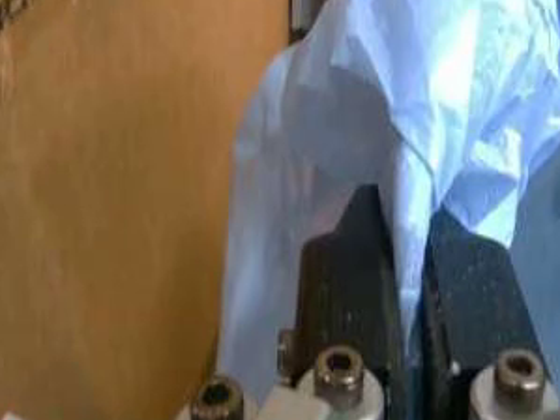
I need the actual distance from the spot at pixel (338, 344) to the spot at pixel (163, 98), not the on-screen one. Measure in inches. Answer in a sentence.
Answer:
The estimated distance from the spot at pixel (163, 98) to the spot at pixel (338, 344) is 9.6 inches.
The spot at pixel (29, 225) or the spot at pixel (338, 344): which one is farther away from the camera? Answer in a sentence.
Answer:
Comparing how far the spot at pixel (29, 225) and the spot at pixel (338, 344) are from the camera, the farther is the spot at pixel (29, 225).
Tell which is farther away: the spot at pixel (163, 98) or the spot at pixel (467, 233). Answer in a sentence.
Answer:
From the camera's viewpoint, the farther of the spot at pixel (163, 98) and the spot at pixel (467, 233) is the spot at pixel (163, 98).
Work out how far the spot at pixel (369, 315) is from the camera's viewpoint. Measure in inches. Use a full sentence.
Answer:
The distance between the camera and the spot at pixel (369, 315) comes out to 4.0 inches.
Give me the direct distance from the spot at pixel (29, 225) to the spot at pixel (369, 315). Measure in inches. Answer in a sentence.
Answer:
The actual distance between the spot at pixel (29, 225) and the spot at pixel (369, 315) is close to 7.4 inches.
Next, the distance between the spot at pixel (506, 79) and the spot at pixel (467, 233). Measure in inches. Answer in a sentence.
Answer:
The straight-line distance between the spot at pixel (506, 79) and the spot at pixel (467, 233) is 0.9 inches.
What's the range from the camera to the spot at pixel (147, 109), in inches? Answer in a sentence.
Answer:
The camera is separated from the spot at pixel (147, 109) by 12.1 inches.
